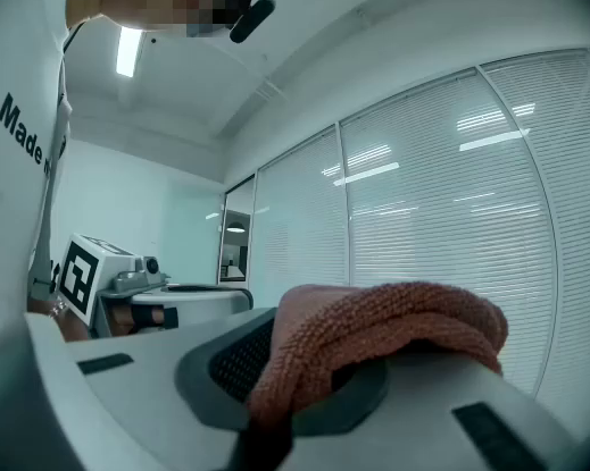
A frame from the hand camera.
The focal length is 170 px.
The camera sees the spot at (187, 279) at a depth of 205.9 cm.
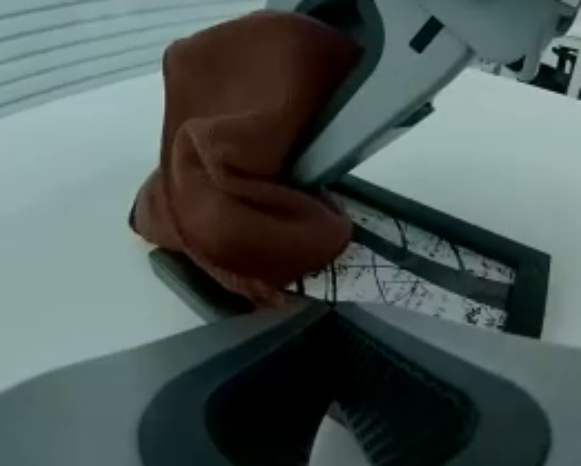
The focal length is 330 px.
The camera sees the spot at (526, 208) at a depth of 23.9 cm.
